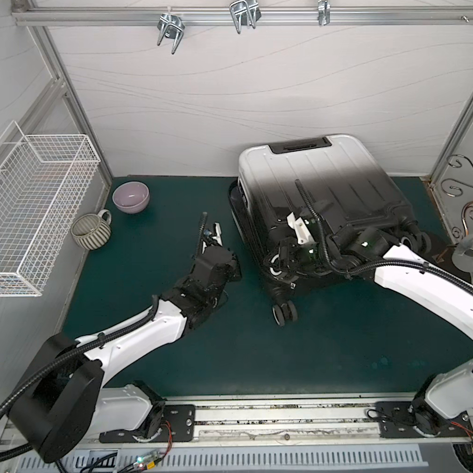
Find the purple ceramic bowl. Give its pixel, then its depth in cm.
(130, 197), 114.0 cm
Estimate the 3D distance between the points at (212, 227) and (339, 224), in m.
0.285
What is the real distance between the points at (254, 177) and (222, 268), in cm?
33.4
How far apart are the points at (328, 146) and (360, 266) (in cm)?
55.4
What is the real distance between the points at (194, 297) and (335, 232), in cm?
29.7
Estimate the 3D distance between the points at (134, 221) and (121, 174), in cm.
24.1
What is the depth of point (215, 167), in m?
1.223
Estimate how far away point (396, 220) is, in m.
0.832
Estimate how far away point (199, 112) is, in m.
1.068
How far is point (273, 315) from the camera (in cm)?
89.5
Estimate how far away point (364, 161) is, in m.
0.994
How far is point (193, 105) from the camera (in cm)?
104.0
